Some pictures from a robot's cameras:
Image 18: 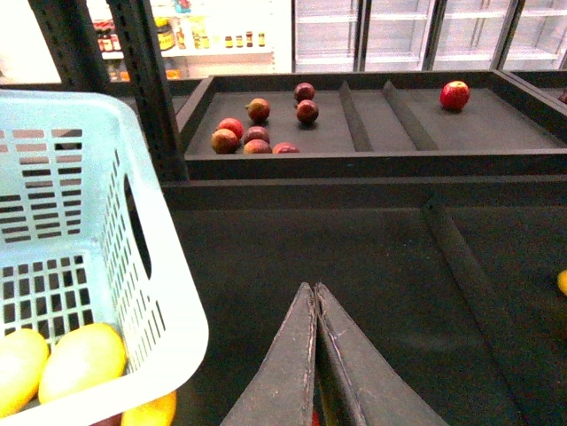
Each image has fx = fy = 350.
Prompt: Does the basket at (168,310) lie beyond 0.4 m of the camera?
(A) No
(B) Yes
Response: (A) No

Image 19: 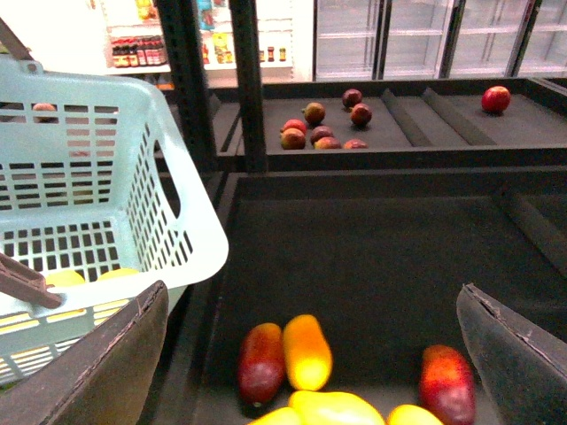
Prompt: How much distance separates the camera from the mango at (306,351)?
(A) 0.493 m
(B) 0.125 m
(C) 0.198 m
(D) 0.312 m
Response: (A) 0.493 m

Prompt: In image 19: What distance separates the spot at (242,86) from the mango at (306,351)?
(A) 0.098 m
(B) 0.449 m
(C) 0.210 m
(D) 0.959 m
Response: (B) 0.449 m

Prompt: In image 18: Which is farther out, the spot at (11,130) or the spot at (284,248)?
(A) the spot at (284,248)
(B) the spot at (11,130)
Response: (A) the spot at (284,248)

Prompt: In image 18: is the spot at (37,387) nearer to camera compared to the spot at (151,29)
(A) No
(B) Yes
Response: (B) Yes

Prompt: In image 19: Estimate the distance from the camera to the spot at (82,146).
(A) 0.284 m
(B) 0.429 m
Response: (B) 0.429 m

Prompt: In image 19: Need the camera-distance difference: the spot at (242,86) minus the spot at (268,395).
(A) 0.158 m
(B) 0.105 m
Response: (A) 0.158 m

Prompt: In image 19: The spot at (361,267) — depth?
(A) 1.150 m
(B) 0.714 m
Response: (B) 0.714 m

